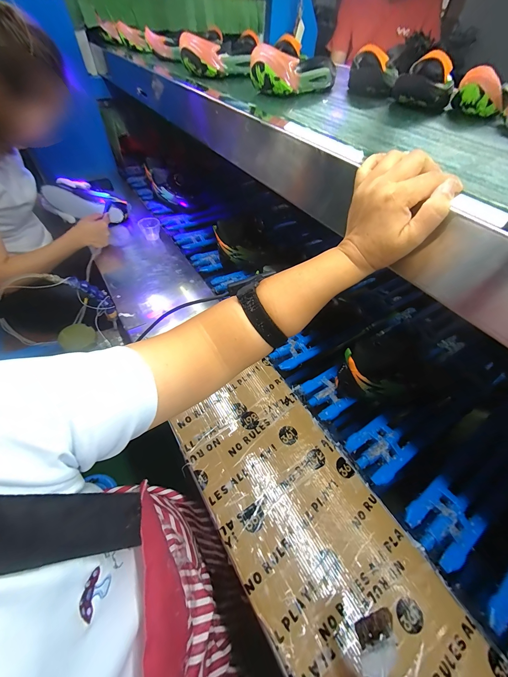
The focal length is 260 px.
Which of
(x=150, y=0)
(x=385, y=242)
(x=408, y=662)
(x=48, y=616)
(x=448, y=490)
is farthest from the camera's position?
(x=150, y=0)

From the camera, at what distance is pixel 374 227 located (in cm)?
25.1

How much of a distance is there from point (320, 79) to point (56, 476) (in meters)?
0.778

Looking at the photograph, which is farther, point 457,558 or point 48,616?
point 457,558

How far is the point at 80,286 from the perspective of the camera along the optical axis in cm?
54.9

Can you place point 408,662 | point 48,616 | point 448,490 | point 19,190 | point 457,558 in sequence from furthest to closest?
point 19,190
point 448,490
point 457,558
point 408,662
point 48,616

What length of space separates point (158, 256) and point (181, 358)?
663 millimetres

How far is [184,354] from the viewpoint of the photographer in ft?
0.833

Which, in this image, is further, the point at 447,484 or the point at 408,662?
the point at 447,484

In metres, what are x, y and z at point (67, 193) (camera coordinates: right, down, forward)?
(-0.565, -0.439, 0.786)

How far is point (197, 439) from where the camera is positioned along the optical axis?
0.463 metres

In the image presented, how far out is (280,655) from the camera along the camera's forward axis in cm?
31.4

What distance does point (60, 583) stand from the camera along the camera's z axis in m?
0.157

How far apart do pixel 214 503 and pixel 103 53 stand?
143.1 centimetres

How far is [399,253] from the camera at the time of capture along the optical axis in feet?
0.836

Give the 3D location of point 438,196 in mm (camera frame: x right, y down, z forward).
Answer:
(159, -122, 224)

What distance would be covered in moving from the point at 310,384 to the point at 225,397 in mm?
203

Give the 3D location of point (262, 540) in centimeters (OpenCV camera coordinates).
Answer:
(1.2, 29.5, 38.0)

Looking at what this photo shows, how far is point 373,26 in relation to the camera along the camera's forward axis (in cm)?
122.8

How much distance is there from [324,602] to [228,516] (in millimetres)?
163

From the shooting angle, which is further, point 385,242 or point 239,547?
point 239,547

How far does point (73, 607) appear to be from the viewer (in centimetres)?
16.5

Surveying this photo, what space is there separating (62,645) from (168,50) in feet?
3.744
